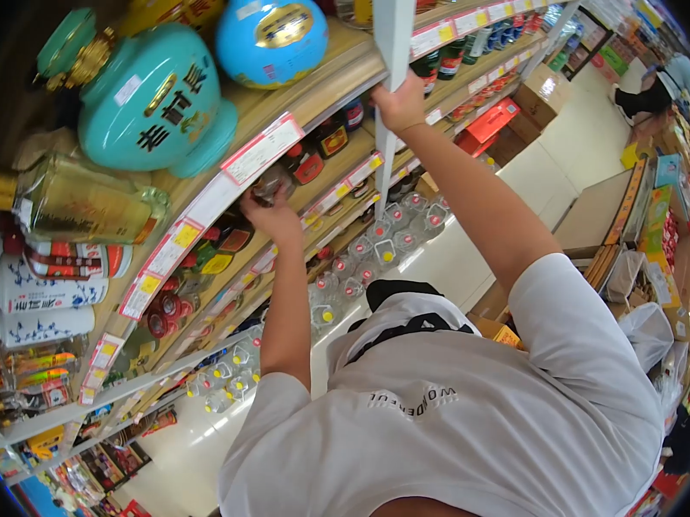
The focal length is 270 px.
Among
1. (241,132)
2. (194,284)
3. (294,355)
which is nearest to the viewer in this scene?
(241,132)

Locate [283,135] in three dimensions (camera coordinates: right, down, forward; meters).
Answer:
(-0.065, -0.132, 0.258)

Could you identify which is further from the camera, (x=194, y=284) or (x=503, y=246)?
(x=194, y=284)

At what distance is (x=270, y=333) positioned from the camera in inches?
17.45

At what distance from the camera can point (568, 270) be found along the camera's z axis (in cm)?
18.5

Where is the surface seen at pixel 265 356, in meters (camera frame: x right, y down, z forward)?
(-0.140, 0.173, 0.430)

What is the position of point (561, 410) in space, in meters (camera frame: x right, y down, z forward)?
(0.164, 0.115, 0.124)

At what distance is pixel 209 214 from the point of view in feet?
0.883

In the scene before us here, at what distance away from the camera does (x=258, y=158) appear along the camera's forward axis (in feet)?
0.853

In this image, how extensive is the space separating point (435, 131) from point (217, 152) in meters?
0.274

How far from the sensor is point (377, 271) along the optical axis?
1.359 meters

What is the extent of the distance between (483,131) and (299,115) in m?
0.982

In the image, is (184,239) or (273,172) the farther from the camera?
(273,172)

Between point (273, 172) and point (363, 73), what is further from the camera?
point (273, 172)

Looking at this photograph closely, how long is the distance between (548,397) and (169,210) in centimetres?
41.1

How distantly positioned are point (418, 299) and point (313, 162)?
355mm

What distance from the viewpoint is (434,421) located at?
7.83 inches

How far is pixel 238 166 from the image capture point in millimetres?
251

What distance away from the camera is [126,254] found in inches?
9.55

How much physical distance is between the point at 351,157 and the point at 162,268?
1.384 feet

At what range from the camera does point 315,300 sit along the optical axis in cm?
135.2

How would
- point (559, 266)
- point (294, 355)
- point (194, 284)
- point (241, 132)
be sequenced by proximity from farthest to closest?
point (194, 284) → point (294, 355) → point (241, 132) → point (559, 266)

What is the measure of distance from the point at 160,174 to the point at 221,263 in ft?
0.929
